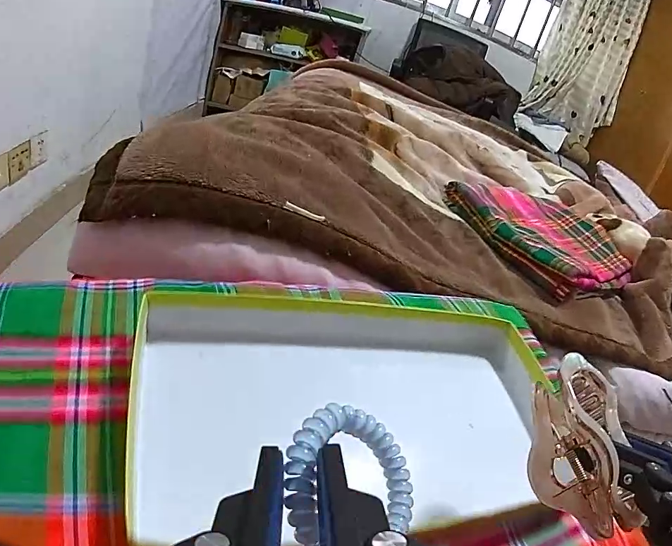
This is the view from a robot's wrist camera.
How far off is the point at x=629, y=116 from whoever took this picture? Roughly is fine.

About 193 centimeters.

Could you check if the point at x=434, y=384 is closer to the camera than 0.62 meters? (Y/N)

Y.

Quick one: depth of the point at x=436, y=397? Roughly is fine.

About 29 centimeters.

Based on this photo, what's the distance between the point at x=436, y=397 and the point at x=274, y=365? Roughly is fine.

About 11 centimeters.

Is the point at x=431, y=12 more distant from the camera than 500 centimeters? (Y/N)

N.

